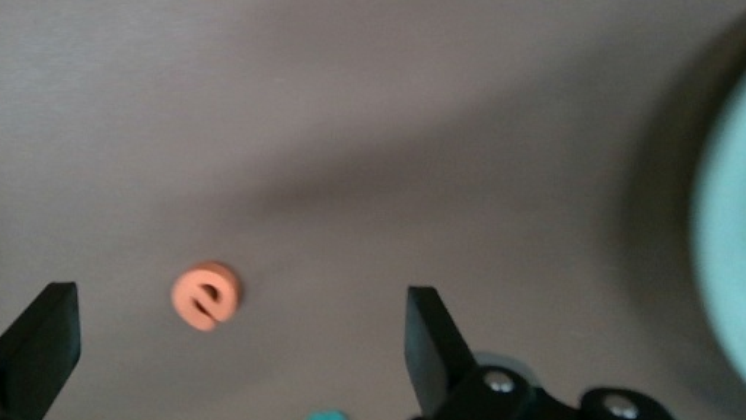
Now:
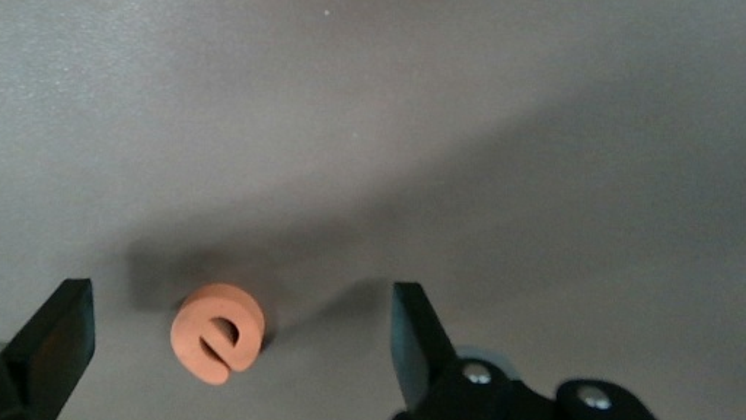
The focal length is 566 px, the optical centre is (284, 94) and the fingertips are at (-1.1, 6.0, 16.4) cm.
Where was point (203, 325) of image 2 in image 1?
[195, 290]
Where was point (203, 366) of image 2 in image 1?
[195, 318]
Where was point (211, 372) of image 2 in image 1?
[202, 323]
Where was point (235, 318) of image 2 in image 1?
[218, 286]
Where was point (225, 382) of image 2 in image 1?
[213, 330]
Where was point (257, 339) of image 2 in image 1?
[234, 300]
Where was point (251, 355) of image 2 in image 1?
[230, 311]
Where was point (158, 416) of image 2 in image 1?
[163, 353]
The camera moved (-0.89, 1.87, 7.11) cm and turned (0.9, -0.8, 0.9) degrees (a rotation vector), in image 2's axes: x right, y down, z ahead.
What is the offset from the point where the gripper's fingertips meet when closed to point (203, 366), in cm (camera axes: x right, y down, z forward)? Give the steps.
Match in image 1: (195, 318)
Lens distortion: small
Corrected for the turn = (195, 318) rotated by (-0.9, 0.8, -0.9) degrees = (206, 329)
Disparity in y = 329 - 366 = -37 px
Pixels from centre = 329 - 94 = 235 px
Depth = (focal length * move down - pixels from centre * move ahead) / disparity = (566 * 1.87 - 235 * 7.11) / (-37) = (1058.42 - 1670.85) / (-37) = -612.43 / (-37) = 16.6 cm
Right of the camera = (x - centre x) * depth / focal length = (203 - 284) * 16.6 / 566 = -2.4 cm
Down from the camera = (y - centre y) * depth / focal length = (366 - 94) * 16.6 / 566 = 8.0 cm
Offset = (right, down, depth) - fingertips = (-2.4, 8.0, 16.6) - (-1.1, 6.0, 16.4) = (-1.3, 2.0, 0.2) cm
If I closed now, would that point be between the fingertips? no
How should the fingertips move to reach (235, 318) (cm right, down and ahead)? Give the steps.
Match in image 1: (218, 286)
Lens distortion: small, but the parallax is too slight for a reliable depth
Depth by eye ~ 15.6 cm
Right of the camera = (x - centre x) * depth / focal length = (235 - 284) * 15.6 / 566 = -1.4 cm
Down from the camera = (y - centre y) * depth / focal length = (318 - 94) * 15.6 / 566 = 6.2 cm
Offset = (right, down, depth) - fingertips = (-1.4, 6.2, 15.6) - (-1.1, 6.0, 16.4) = (-0.3, 0.2, -0.8) cm
If I closed now, would that point be between the fingertips? yes
